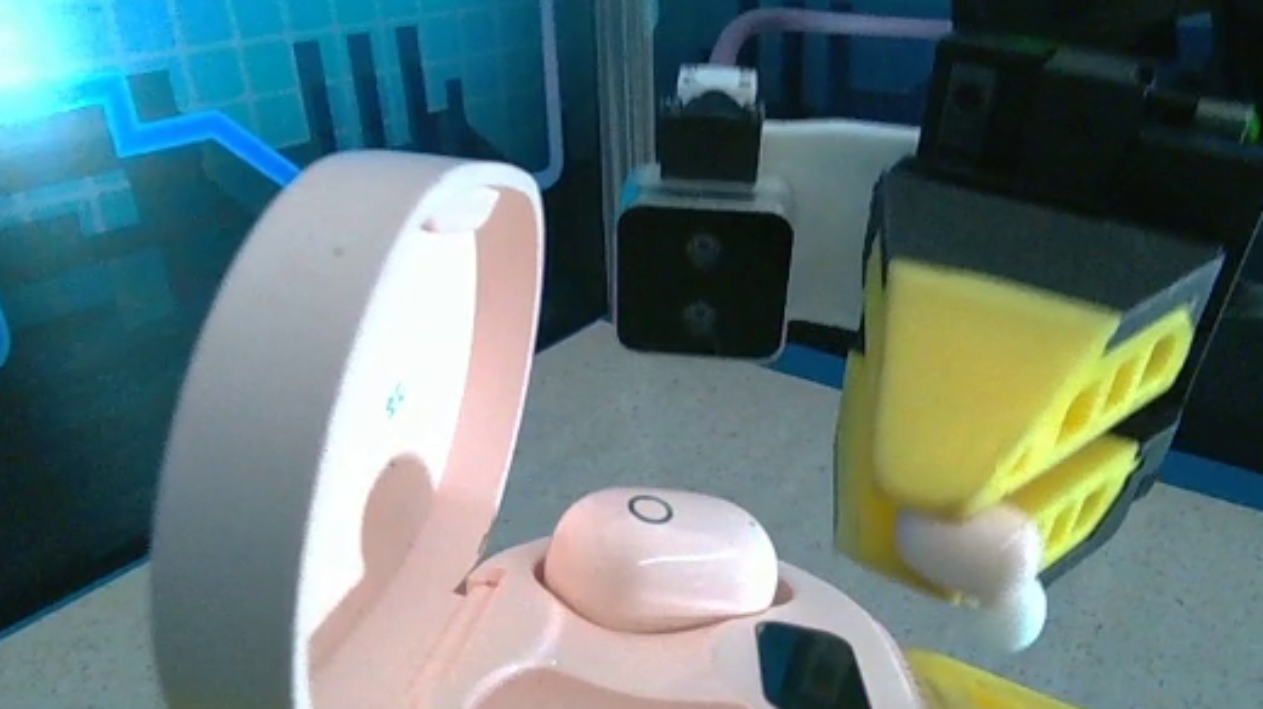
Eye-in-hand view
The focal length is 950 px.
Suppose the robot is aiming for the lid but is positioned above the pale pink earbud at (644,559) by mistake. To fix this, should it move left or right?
Left
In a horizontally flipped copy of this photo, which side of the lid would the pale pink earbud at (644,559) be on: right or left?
Left
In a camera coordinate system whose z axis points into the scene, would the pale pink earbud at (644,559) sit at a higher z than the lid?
Yes
